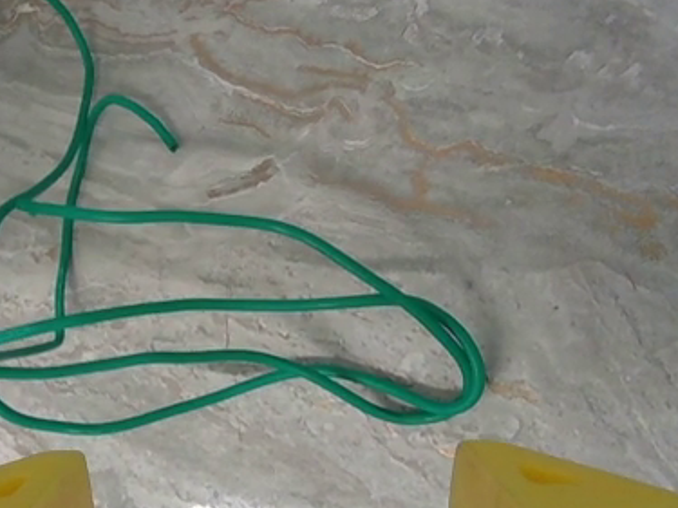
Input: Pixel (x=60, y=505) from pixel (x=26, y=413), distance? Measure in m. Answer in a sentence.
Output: Taking depth into account, pixel (x=60, y=505) and pixel (x=26, y=413) are 0.172 m apart.
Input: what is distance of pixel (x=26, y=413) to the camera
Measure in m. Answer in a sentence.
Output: The z-distance from the camera to pixel (x=26, y=413) is 0.233 m.
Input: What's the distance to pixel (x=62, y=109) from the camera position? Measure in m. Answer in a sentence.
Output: Pixel (x=62, y=109) lies at roughly 0.232 m from the camera.
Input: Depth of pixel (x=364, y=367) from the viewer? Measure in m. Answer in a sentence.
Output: As far as I can tell, pixel (x=364, y=367) is 0.187 m from the camera.
